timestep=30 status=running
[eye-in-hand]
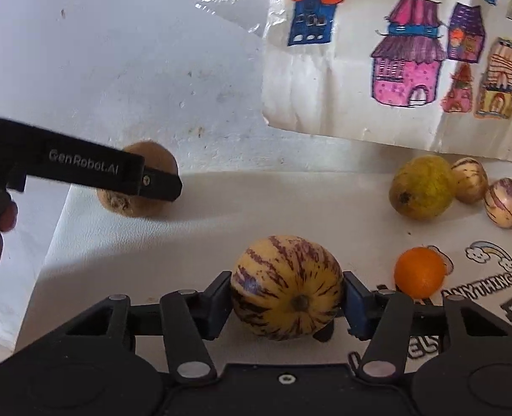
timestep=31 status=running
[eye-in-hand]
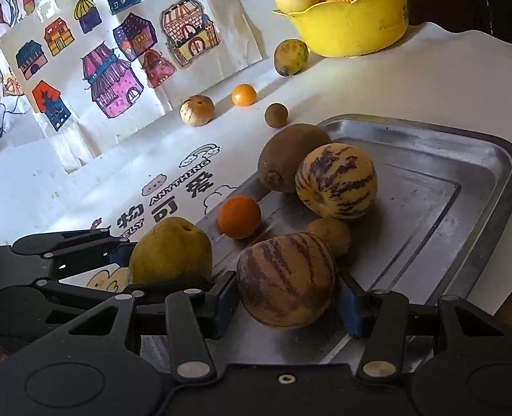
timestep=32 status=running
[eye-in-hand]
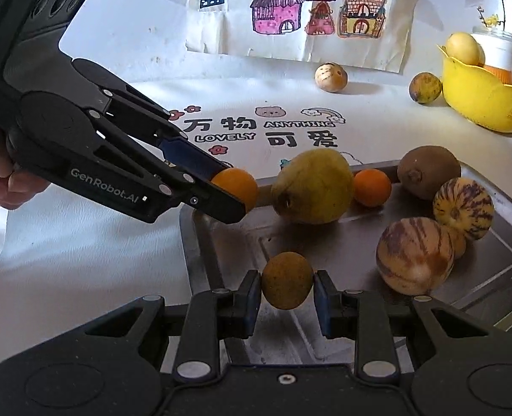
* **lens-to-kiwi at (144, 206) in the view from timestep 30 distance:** 208mm
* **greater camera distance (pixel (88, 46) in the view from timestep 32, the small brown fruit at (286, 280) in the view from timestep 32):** Pixel (88, 46) in the view from timestep 32
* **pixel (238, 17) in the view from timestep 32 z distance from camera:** 411mm
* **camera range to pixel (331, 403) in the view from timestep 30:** 47mm
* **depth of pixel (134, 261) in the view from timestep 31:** 203mm
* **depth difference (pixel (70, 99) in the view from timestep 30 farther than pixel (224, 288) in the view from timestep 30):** 117mm
